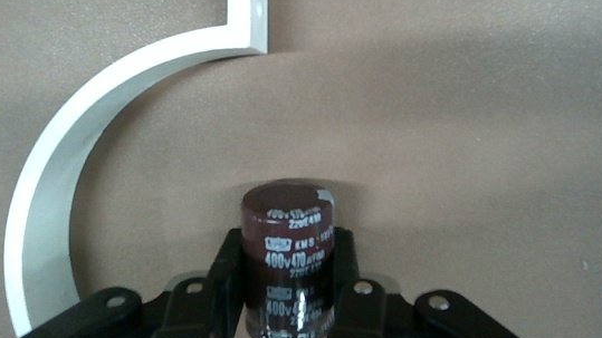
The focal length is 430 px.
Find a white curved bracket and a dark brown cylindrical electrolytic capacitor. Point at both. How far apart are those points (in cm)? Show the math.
White curved bracket: pixel (40, 290), depth ≈ 15.0 cm
Dark brown cylindrical electrolytic capacitor: pixel (286, 215), depth ≈ 13.1 cm
Difference across the image ≈ 9.3 cm
Depth difference = 15.0 - 13.1 = 1.9 cm
Straight-line distance = sqrt(difference across the image^2 + depth difference^2) = sqrt(9.3^2 + 1.9^2) = 9.5 cm
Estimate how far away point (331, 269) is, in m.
0.141
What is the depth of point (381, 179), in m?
0.157
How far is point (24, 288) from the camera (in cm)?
14.3
